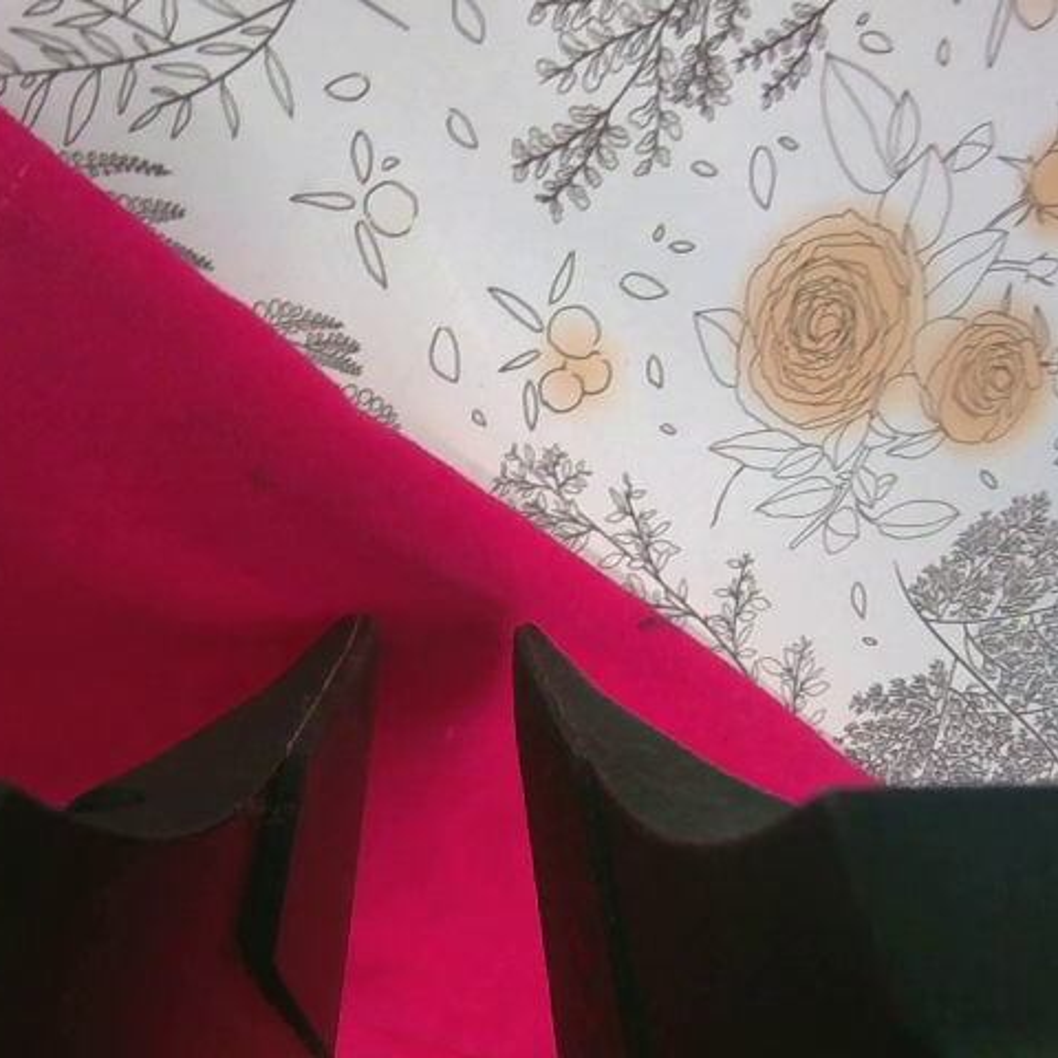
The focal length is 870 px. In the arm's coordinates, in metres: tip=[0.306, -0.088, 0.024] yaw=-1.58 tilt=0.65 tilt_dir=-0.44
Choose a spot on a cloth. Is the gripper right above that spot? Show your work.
Cloth: pixel (89, 508)
Where the gripper would land: (421, 620)
Gap right in the image ≈ -0.054 m
Gap up in the image ≈ 0.026 m
Image right, in the arm's axes = (cos(yaw), sin(yaw)) = (cos(-1.58), sin(-1.58)) = (-0.009, -1.000)
Image up, in the arm's axes = (-sin(yaw), cos(yaw)) = (1.000, -0.009)
Move = gap right × image right + gap up × image up = -0.054 × (-0.009, -1.000) + 0.026 × (1.000, -0.009) = (0.026, 0.054) m
Goal = tip + move = (0.306, -0.088) + (0.026, 0.054) = (0.332, -0.034) m
Distance to move = √(0.026² + 0.054²) = 0.060 m
Lined up (within 0.02 m)? 0.060 ≥ 0.02, so no
